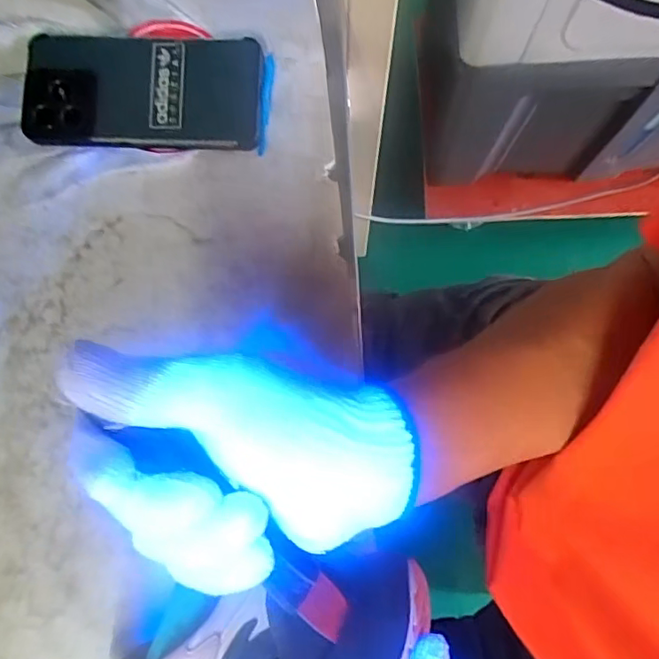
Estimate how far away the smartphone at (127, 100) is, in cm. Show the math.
Opposite edges: (24, 91), (261, 94)
Physical size across the line of sight ≈ 16.6 cm
Apparent size = √((261 - 24)² + (94 - 91)²) = 237 px
Focal length ≈ 560 px
Distance from the camera = focal length × physical size / apparent size = 560 × 16.6 / 237 = 39.2 cm
